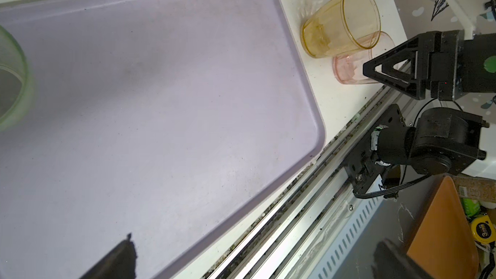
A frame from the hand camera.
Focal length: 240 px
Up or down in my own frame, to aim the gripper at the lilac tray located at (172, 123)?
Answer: down
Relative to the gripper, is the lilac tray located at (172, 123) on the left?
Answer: yes
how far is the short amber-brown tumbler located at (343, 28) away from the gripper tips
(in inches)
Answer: 11.4 in
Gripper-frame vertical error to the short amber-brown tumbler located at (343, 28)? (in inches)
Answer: up by 1.4 in
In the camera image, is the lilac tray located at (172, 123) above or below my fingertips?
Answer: above
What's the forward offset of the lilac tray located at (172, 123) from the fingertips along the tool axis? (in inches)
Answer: 7.0 in
